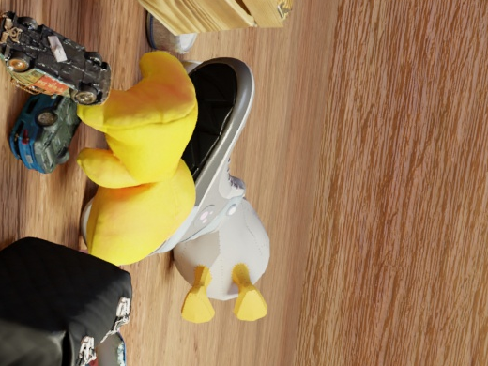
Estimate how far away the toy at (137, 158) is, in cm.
79.5
